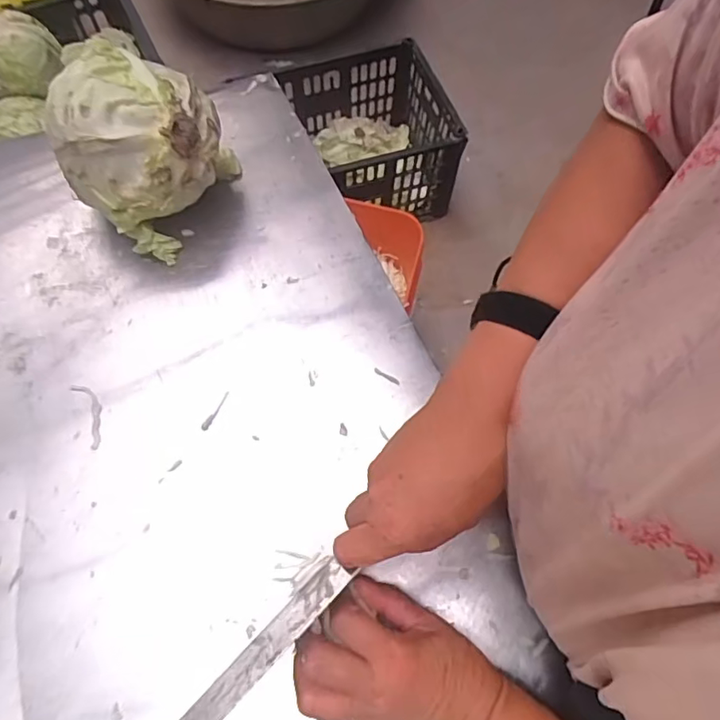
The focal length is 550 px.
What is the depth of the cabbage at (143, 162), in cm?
46.1
